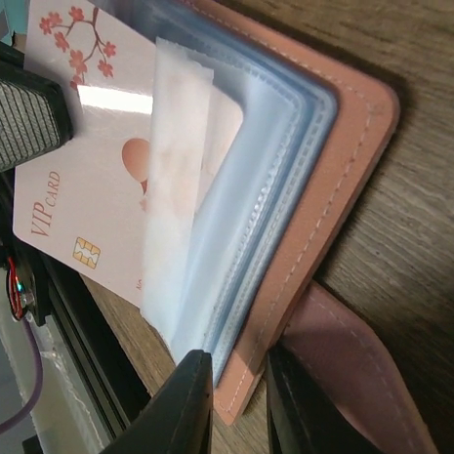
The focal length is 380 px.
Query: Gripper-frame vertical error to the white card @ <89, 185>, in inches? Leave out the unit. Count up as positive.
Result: 1.5
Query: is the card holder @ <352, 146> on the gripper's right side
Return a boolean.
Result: true
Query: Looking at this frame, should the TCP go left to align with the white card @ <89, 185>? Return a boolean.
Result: true
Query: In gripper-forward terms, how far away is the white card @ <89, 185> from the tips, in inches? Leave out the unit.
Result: 1.3
